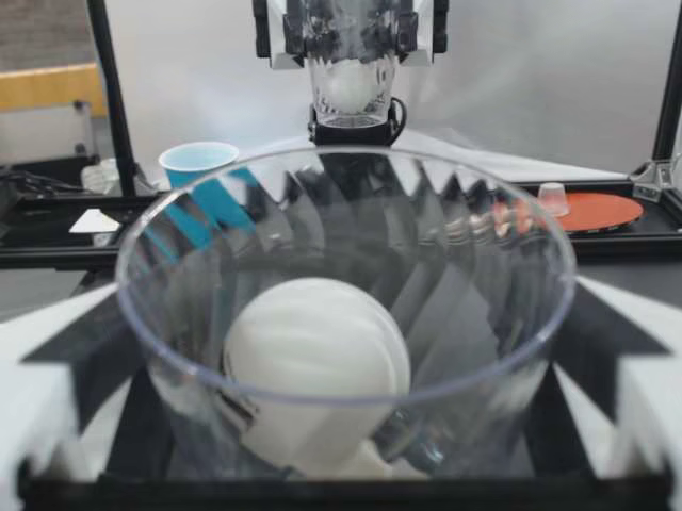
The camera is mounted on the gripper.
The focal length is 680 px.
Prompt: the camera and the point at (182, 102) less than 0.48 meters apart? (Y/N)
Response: N

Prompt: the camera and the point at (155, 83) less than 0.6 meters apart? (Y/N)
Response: N

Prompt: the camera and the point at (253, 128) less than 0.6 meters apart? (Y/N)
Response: N

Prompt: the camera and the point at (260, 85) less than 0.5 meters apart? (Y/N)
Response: N

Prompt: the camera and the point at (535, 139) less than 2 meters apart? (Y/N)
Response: Y

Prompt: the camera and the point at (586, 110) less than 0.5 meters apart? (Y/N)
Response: N

